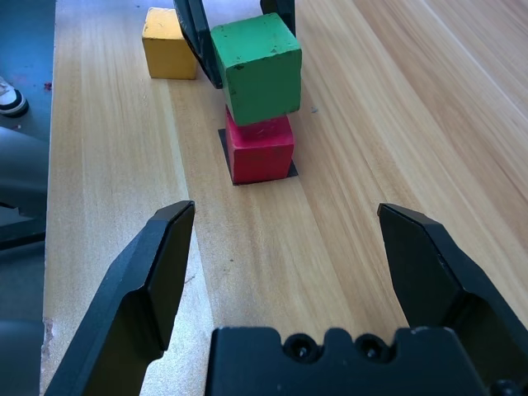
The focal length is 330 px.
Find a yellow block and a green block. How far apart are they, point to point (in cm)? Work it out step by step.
Yellow block: at (169, 55), depth ≈ 25.9 cm
Green block: at (259, 55), depth ≈ 15.9 cm
Offset across the image ≈ 8.4 cm
Depth offset = 25.9 − 15.9 = 10.0 cm
Distance = √(offset across the image² + depth offset²) = √(8.4² + 10.0²) = 13.1 cm
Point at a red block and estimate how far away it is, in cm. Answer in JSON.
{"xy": [259, 146], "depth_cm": 20.3}
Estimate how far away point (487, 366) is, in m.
0.073
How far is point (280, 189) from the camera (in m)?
0.233
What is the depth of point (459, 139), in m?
0.271
